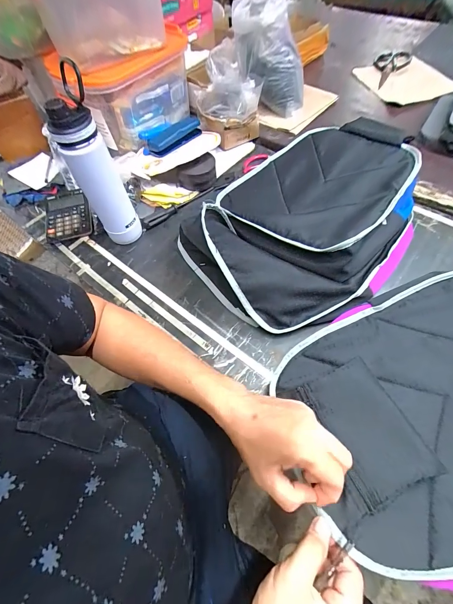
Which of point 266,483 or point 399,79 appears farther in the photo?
point 399,79

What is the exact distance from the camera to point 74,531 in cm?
21.8

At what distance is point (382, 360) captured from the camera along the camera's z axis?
1.329 ft

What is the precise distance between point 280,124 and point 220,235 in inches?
21.48

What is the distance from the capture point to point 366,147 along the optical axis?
639 millimetres

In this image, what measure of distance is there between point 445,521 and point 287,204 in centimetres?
53.1

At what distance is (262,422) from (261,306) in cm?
21.9

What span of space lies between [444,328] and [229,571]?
18.79 inches

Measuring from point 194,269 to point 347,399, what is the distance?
1.190ft

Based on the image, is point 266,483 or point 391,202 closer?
point 266,483

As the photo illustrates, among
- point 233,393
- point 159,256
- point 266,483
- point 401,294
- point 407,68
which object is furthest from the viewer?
point 407,68

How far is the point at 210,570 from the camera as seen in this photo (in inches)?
15.06

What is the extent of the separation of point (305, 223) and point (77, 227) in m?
0.515

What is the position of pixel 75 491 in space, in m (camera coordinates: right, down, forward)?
(-0.128, 0.159, 0.231)

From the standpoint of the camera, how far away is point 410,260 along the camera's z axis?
1.776ft

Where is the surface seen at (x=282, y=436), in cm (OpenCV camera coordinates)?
(5.6, 13.4, 27.3)

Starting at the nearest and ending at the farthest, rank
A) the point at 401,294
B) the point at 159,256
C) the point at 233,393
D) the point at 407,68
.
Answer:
1. the point at 233,393
2. the point at 401,294
3. the point at 159,256
4. the point at 407,68

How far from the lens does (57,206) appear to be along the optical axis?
2.197 feet

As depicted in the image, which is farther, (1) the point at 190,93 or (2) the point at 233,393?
(1) the point at 190,93

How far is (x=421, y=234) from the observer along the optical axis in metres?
0.576

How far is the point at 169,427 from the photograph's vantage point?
45.3cm

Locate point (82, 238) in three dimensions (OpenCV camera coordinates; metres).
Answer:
(-0.331, -0.146, 0.630)

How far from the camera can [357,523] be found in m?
0.282
